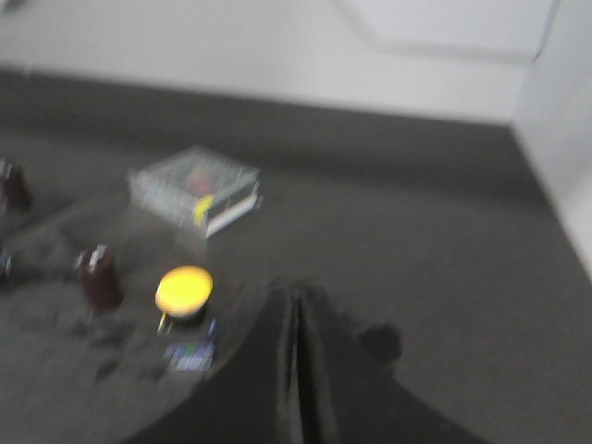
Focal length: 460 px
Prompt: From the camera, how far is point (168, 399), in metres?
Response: Roughly 0.345 m from the viewpoint.

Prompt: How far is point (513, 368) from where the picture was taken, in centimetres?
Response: 38.5 cm, roughly.

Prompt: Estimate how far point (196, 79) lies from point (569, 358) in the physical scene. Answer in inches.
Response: They're about 30.9 in apart.

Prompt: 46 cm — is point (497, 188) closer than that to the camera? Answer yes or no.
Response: No

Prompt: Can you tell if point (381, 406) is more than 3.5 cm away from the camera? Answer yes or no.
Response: Yes

